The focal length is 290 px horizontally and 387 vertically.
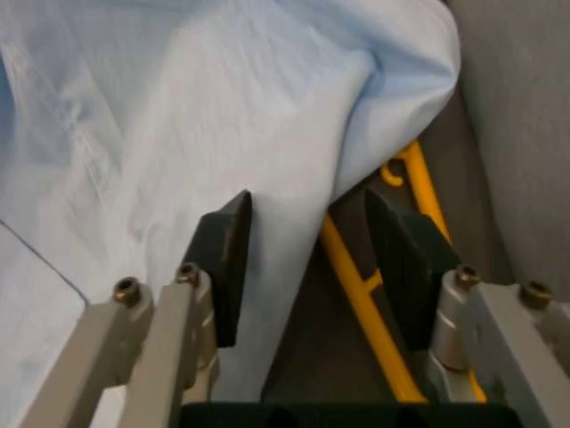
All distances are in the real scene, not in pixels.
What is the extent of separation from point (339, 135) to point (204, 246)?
0.274 feet

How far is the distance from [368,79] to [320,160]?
0.147 feet

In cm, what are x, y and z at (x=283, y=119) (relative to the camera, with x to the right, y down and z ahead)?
(0.0, -3.8, 15.5)

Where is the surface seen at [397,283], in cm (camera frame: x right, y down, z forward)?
(4.5, 2.0, 11.3)

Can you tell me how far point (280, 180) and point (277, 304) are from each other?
0.047m

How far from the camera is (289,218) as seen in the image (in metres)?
0.146

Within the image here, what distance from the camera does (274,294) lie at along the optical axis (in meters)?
0.144

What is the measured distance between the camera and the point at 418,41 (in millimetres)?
139

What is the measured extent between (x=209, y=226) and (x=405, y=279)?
76 millimetres

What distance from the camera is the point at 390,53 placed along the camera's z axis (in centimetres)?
14.9

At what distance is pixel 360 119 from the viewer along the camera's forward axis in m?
0.156

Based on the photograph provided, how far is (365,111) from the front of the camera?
6.14 inches

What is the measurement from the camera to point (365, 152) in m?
0.155

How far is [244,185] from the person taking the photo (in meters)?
0.153

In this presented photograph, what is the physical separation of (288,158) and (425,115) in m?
0.072

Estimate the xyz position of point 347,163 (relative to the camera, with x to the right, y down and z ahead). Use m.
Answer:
(0.035, -0.021, 0.156)

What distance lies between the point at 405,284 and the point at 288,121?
85 mm

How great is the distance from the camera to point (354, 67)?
5.98 inches
